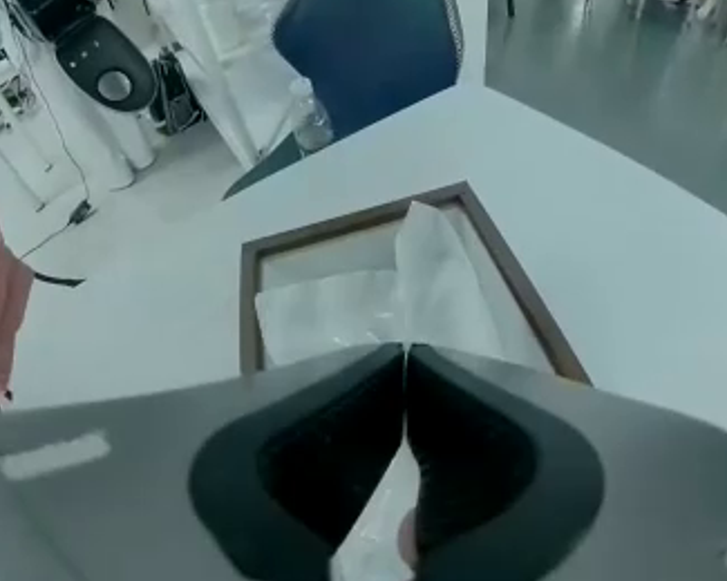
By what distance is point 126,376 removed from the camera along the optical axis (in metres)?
0.262

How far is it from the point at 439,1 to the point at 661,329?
0.579m

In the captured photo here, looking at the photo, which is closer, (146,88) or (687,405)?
(687,405)

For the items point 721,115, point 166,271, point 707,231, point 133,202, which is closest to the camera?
point 707,231

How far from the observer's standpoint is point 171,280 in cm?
29.7

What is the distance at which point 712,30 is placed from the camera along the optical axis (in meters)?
1.013

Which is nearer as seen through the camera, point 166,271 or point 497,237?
point 497,237

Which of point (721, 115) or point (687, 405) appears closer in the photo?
point (687, 405)

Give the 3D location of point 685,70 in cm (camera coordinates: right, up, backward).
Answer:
(151.3, 91.9, -92.2)

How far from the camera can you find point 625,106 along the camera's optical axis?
0.913 meters

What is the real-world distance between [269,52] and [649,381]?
967 millimetres

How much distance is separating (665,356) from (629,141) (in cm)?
108.6

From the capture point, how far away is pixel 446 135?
316 millimetres

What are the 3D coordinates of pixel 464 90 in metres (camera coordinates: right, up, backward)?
(0.120, 0.239, -0.347)

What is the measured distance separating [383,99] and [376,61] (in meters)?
0.076

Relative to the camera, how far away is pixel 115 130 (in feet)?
4.626

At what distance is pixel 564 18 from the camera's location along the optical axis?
1.272 m

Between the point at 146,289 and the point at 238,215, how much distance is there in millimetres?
109

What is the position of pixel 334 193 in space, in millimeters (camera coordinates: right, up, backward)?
(-28, 88, -306)

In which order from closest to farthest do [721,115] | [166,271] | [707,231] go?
[707,231]
[166,271]
[721,115]

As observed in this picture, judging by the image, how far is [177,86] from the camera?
1.523 metres

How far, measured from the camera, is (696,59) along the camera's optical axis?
937mm

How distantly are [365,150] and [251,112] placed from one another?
70.0cm
